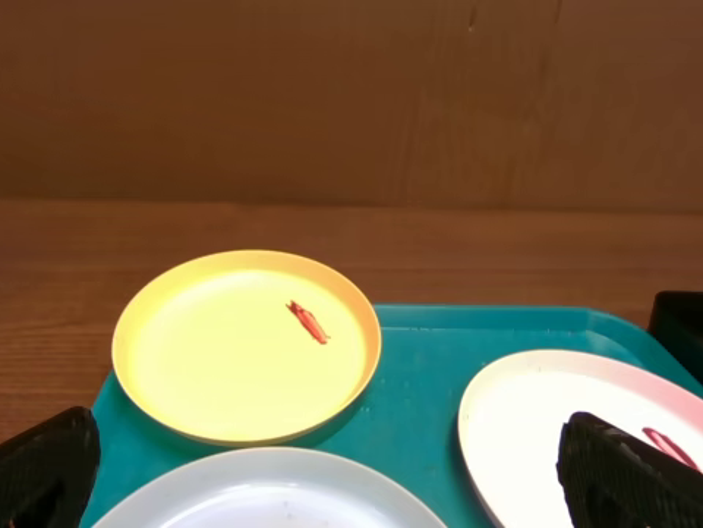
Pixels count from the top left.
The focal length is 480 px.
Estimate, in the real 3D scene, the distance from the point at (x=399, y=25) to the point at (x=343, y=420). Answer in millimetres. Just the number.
421

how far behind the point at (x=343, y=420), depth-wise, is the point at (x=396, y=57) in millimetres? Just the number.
234

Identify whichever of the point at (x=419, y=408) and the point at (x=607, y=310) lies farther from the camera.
point at (x=607, y=310)

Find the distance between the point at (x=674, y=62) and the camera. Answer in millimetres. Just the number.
569

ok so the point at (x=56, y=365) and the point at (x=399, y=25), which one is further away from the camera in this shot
point at (x=399, y=25)

